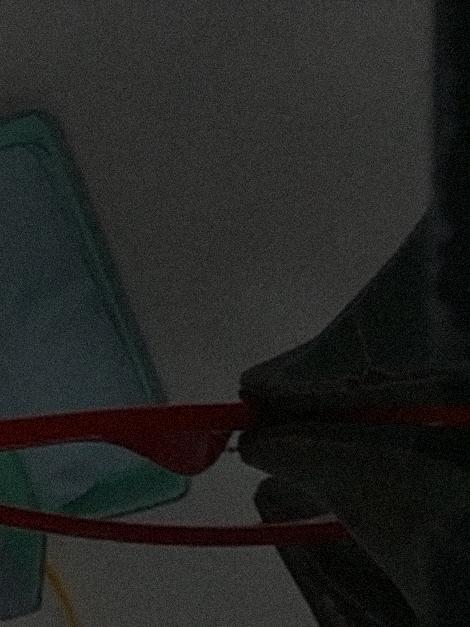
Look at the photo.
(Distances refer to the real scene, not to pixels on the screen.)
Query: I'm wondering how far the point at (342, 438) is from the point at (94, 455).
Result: 284 mm
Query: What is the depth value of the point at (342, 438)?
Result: 100 mm
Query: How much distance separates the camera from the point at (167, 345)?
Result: 362 mm
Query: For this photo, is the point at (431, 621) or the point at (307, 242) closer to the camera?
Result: the point at (431, 621)
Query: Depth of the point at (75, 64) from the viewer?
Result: 334 mm
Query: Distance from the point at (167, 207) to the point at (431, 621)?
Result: 319 mm
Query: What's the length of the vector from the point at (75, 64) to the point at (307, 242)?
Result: 106 mm
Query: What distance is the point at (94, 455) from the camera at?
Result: 372 mm
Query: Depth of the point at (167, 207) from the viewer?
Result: 348 mm
